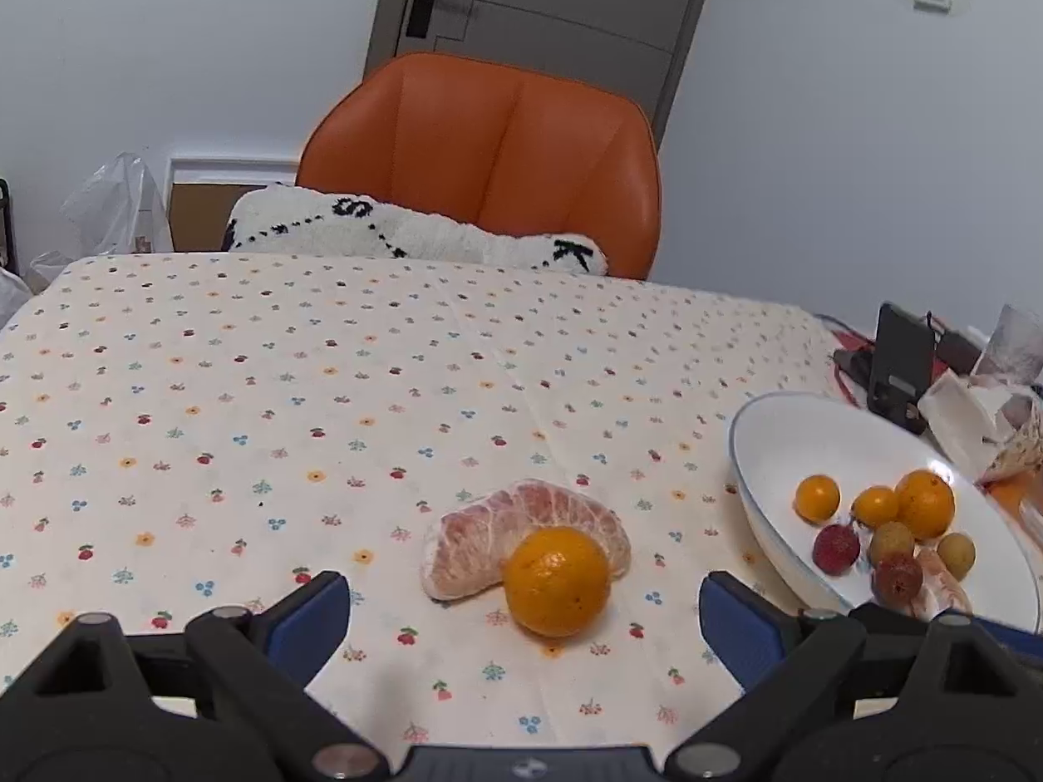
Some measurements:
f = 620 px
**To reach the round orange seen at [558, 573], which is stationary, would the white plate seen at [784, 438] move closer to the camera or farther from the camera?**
Closer.

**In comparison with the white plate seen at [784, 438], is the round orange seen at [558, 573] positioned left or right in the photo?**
Left.

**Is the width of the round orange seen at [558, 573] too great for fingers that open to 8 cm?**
No.

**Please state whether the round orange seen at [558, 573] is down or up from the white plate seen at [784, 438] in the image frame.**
Down.

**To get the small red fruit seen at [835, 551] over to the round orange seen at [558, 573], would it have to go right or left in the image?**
Left.

